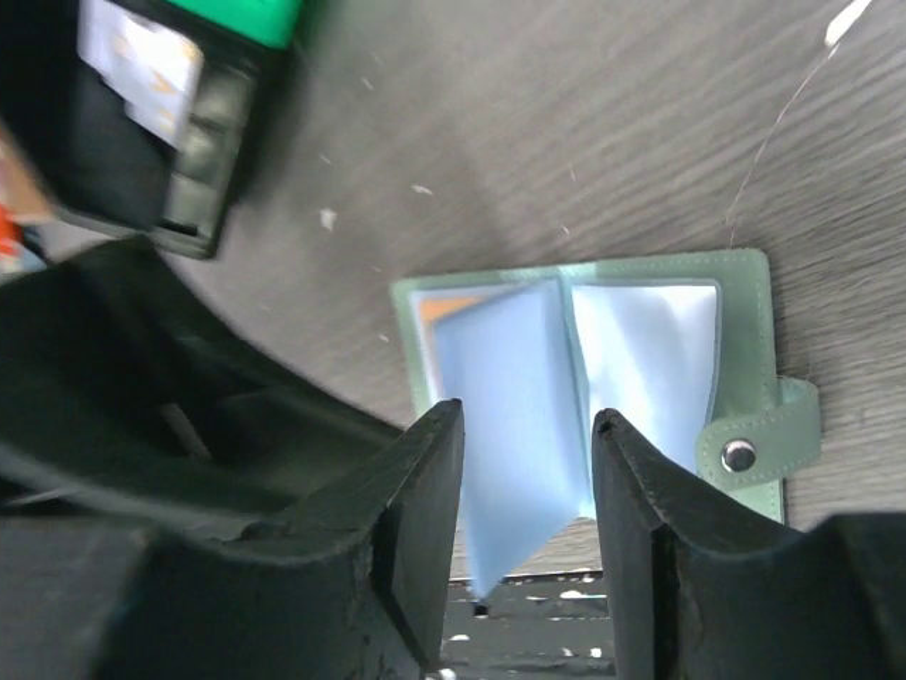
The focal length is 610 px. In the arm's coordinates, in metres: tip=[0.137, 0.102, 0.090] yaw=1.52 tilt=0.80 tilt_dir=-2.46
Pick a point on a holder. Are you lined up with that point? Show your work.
Holder: at (745, 340)
Spot straight below the gripper: (654, 345)
Gap right in the image ≈ 0.029 m
Gap up in the image ≈ 0.005 m
Image right, in the arm's axes = (cos(yaw), sin(yaw)) = (cos(1.52), sin(1.52)) = (0.051, 0.999)
Image up, in the arm's axes = (-sin(yaw), cos(yaw)) = (-0.999, 0.051)
Move = gap right · image right + gap up · image up = 0.029 · (0.051, 0.999) + 0.005 · (-0.999, 0.051) = (-0.004, 0.029) m
Target = tip + move = (0.137, 0.102) + (-0.004, 0.029) = (0.133, 0.131) m
Distance to move = √((-0.004)² + 0.029²) = 0.029 m
Lined up (within 0.02 m)? 0.029 ≥ 0.02, so no
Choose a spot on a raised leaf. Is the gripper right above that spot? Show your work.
Raised leaf: at (511, 397)
Spot straight below the gripper: (654, 345)
Gap right in the image ≈ -0.038 m
Gap up in the image ≈ -0.018 m
Image right, in the arm's axes = (cos(yaw), sin(yaw)) = (cos(1.52), sin(1.52)) = (0.051, 0.999)
Image up, in the arm's axes = (-sin(yaw), cos(yaw)) = (-0.999, 0.051)
Move = gap right · image right + gap up · image up = -0.038 · (0.051, 0.999) + (-0.018) · (-0.999, 0.051) = (0.016, -0.039) m
Target = tip + move = (0.137, 0.102) + (0.016, -0.039) = (0.153, 0.063) m
Distance to move = √(0.016² + (-0.039)²) = 0.042 m
Lined up (within 0.02 m)? 0.042 ≥ 0.02, so no
